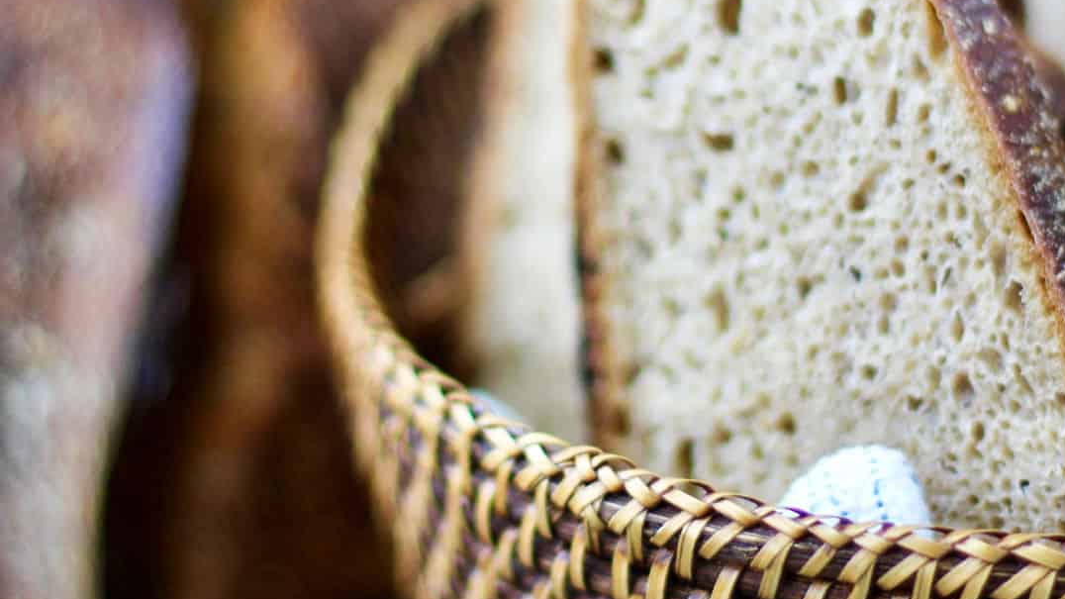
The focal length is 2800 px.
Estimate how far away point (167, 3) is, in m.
0.531
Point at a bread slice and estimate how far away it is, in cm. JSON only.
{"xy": [536, 41], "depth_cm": 52.7}
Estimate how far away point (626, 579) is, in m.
0.424
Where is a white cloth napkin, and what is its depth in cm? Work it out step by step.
Position in the image: (832, 482)
Edges: (476, 393), (924, 500)
Size in the image = √((924 − 476)² + (500 − 393)²) = 461 px
Physical size ≈ 7.1 cm
Distance from the camera = focal length × physical size ÷ size in the image = 2800 × 7.1 ÷ 461 = 43.1 cm
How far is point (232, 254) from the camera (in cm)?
53.8
